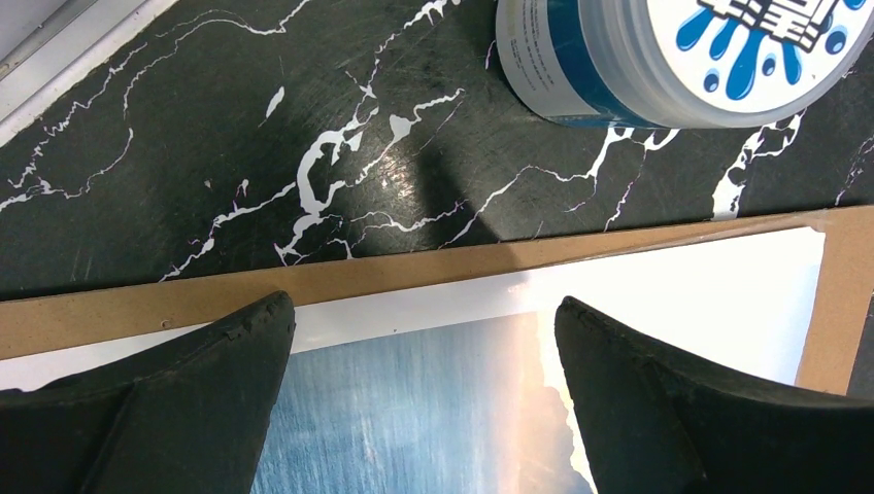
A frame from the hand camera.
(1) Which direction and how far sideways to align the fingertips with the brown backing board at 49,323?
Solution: 11.2 centimetres to the left
